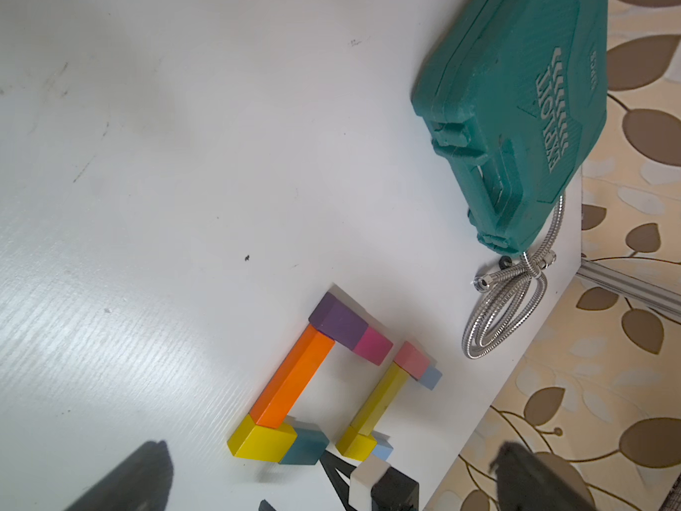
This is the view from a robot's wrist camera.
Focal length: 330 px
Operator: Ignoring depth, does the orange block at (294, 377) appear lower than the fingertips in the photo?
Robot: No.
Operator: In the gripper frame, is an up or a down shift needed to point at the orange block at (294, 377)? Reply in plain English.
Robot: You'd move down.
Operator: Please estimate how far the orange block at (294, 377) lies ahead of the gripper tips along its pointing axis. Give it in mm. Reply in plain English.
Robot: 152 millimeters along the approach axis.
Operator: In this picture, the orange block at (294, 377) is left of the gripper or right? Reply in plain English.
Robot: Going by the photo, left.
